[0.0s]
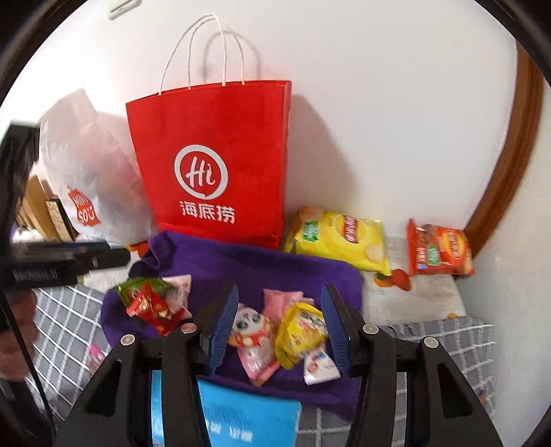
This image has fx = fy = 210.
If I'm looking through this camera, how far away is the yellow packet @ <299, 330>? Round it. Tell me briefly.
Somewhere near 20 centimetres.
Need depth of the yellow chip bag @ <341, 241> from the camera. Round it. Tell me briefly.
Approximately 34 centimetres.
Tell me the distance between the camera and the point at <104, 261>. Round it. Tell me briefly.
Looks like 12 centimetres.
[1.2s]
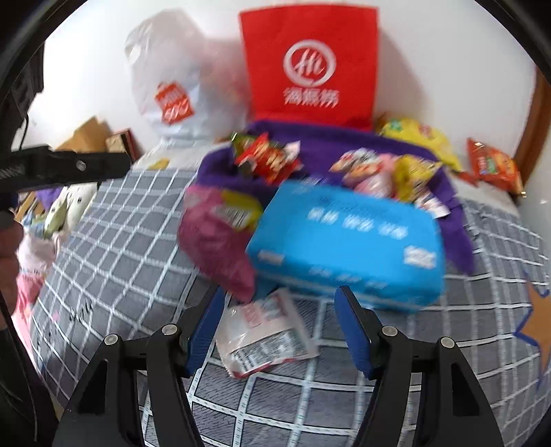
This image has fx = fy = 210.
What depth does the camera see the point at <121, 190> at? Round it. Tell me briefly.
That's 32 centimetres.
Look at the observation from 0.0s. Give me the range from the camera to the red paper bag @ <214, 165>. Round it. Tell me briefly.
It's 25 centimetres away.
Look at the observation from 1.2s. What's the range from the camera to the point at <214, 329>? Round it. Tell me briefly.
That's 9 centimetres.
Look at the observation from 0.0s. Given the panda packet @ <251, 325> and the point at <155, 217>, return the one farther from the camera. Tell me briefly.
The point at <155, 217> is more distant.
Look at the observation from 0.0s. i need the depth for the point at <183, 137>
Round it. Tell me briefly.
I'd estimate 23 centimetres.
